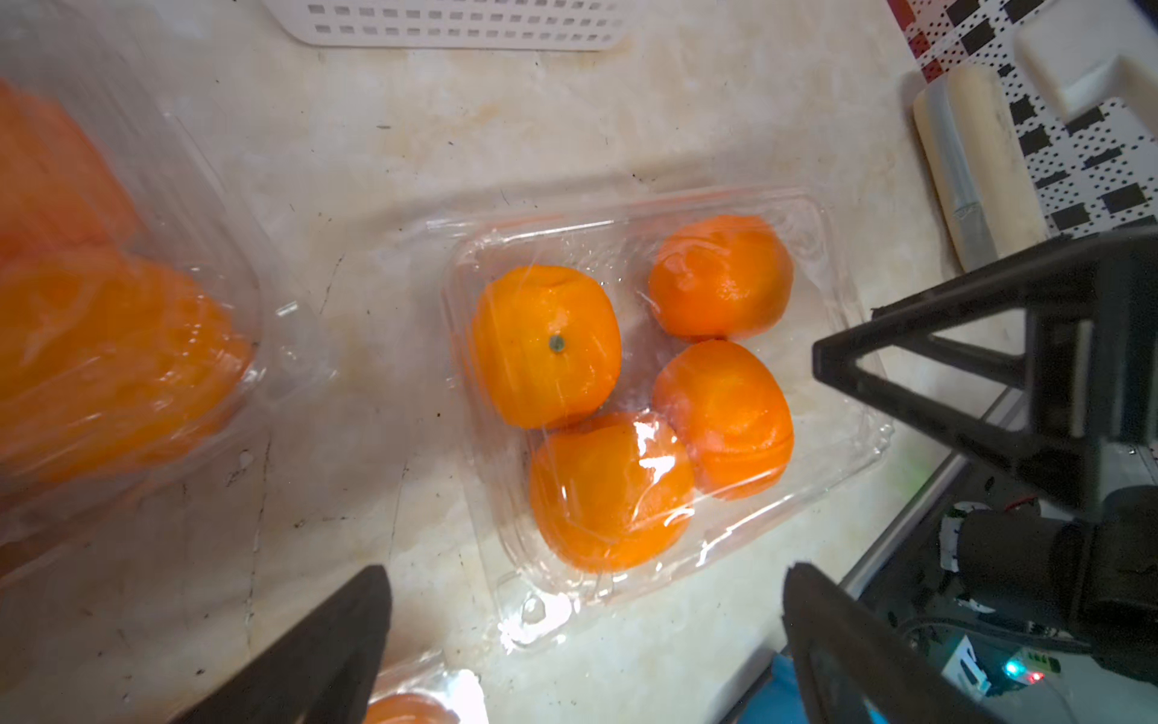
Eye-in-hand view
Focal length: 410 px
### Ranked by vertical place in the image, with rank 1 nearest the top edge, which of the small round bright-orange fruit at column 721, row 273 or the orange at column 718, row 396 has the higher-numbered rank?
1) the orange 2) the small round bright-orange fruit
1

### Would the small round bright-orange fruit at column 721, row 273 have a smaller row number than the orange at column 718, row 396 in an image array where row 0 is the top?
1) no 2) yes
2

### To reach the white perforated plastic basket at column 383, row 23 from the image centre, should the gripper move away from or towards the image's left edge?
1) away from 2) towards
2

